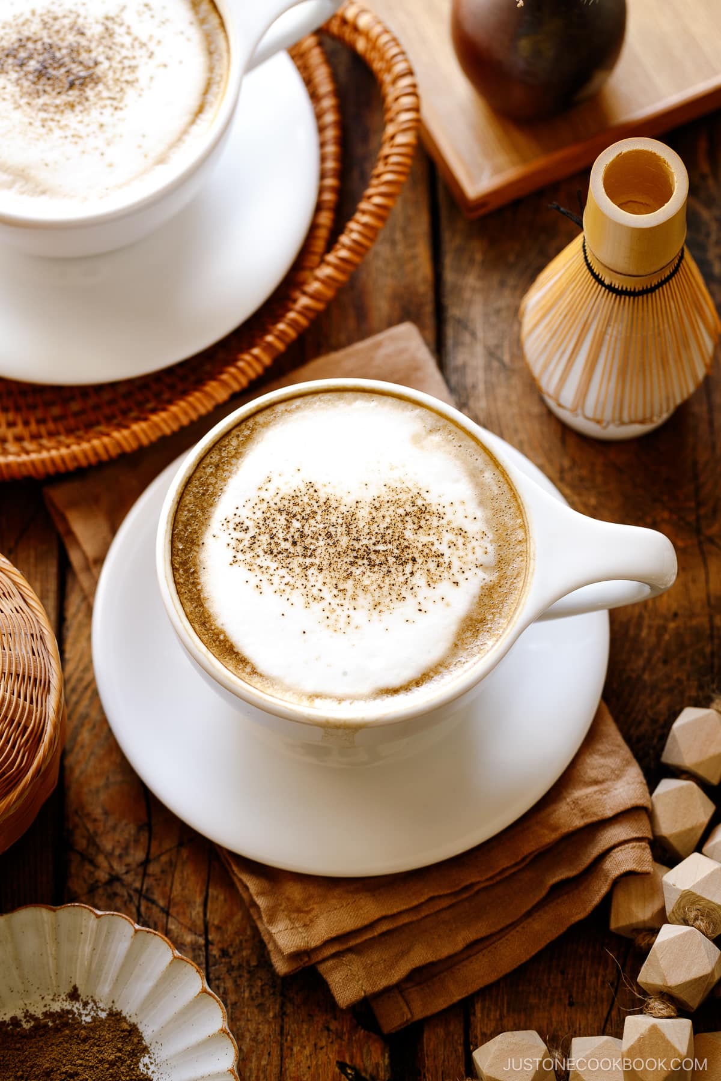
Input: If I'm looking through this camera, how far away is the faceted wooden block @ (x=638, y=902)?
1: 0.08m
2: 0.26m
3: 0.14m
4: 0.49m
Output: 4: 0.49m
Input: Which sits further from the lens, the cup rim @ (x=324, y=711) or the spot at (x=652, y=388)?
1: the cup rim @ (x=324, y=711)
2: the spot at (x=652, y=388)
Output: 2: the spot at (x=652, y=388)
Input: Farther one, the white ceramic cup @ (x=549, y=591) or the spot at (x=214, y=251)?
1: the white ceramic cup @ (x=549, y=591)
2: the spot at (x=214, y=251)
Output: 2: the spot at (x=214, y=251)
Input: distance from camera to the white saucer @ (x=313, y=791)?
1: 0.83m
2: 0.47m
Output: 2: 0.47m
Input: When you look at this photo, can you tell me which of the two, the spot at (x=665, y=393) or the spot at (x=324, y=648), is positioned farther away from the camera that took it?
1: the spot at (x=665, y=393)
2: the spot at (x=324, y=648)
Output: 1: the spot at (x=665, y=393)
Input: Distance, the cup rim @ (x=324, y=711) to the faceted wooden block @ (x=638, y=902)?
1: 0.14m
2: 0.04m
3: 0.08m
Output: 1: 0.14m
